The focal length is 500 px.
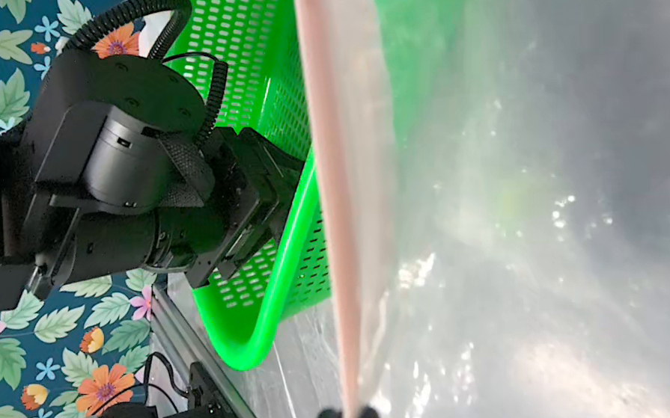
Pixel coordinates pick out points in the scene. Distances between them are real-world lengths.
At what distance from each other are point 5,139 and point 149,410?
426 mm

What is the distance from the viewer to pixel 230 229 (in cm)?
31.0

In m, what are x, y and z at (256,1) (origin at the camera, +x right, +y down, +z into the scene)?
(-0.070, -0.177, 0.439)

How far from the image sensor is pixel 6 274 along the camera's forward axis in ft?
0.753

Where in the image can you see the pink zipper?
[325, 102]

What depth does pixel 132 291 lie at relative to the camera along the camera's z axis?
0.875 metres

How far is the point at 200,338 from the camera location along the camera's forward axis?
2.255 ft

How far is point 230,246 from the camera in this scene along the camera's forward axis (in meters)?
0.315

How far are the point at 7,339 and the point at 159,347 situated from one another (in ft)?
0.721

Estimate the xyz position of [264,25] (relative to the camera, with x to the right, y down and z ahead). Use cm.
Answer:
(-6.4, -16.0, 45.2)

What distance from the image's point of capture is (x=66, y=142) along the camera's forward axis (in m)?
0.219

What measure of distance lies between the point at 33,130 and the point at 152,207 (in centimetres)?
6.3

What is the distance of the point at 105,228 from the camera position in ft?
0.832

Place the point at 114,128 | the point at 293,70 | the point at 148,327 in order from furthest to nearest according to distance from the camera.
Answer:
the point at 148,327 > the point at 293,70 > the point at 114,128

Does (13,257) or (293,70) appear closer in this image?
(13,257)

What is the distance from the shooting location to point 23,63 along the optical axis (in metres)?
0.691

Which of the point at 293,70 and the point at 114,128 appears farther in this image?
the point at 293,70

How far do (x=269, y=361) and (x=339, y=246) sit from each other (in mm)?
444
